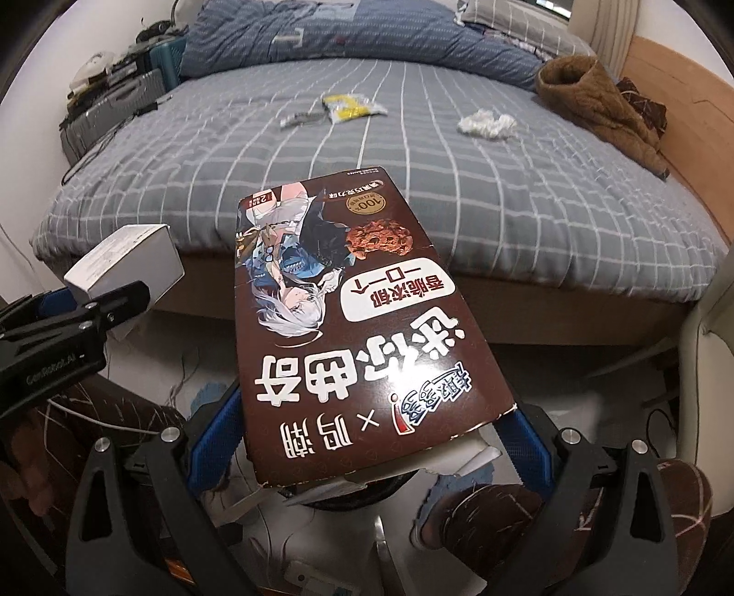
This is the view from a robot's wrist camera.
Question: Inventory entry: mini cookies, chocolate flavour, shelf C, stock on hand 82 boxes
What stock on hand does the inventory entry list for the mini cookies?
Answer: 82 boxes

Question: Is distance camera to point <287, 246> smaller than 7 cm?
Answer: No

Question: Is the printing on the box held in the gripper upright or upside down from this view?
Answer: upside down

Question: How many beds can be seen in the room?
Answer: one

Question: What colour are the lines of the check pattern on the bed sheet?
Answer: white

Question: What is the depth value of point <578, 229>?
Answer: From the viewpoint of this photo, point <578, 229> is 25.9 cm away.

Question: How far back from the lens is the brown box at <348, 330>?
Answer: Relative to the camera, the brown box at <348, 330> sits at a depth of 9.9 cm.

Question: What is the depth value of point <570, 177>?
Answer: The distance between the lens and point <570, 177> is 31.1 cm.

